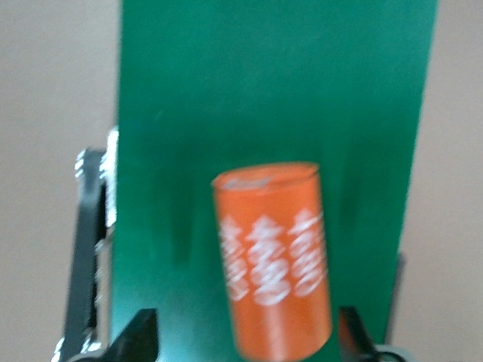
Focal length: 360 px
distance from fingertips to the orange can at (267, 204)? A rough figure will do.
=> roughly 6 cm
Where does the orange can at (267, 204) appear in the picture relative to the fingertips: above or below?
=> above
